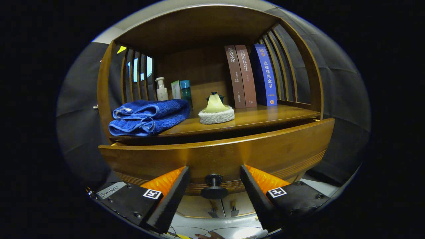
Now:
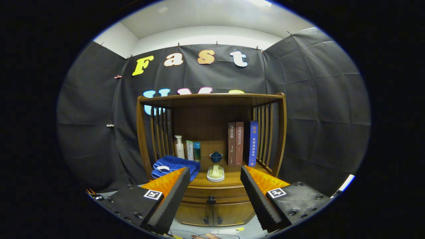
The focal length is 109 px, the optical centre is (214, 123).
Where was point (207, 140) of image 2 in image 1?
[200, 83]
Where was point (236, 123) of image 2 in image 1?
[236, 46]
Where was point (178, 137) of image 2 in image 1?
[159, 79]
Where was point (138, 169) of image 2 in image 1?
hidden
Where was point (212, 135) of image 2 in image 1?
[207, 76]
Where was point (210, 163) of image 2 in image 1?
hidden
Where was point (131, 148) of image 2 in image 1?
hidden
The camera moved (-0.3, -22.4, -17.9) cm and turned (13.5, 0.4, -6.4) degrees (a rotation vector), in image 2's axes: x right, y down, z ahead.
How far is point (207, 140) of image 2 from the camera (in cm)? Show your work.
Same point in image 1: (200, 83)
Lens distortion: too large to triangulate
Depth by eye ≈ 69.5 cm
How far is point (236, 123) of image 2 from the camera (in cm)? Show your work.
Same point in image 1: (236, 46)
Lens distortion: too large to triangulate
Depth by eye ≈ 52.3 cm
